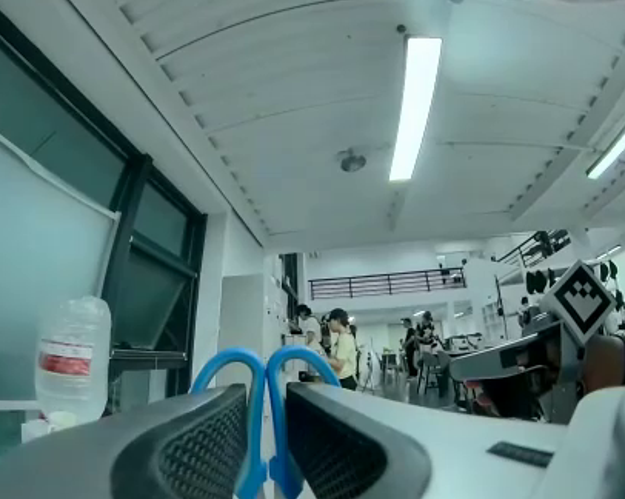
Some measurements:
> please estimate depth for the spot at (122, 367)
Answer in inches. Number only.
39.5
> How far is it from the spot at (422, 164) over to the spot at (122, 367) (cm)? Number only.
296.5
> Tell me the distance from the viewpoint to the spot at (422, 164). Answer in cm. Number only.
221.4
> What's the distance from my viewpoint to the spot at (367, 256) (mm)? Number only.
5381
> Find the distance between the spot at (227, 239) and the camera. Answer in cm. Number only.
221.0
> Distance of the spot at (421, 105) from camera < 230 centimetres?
Yes.
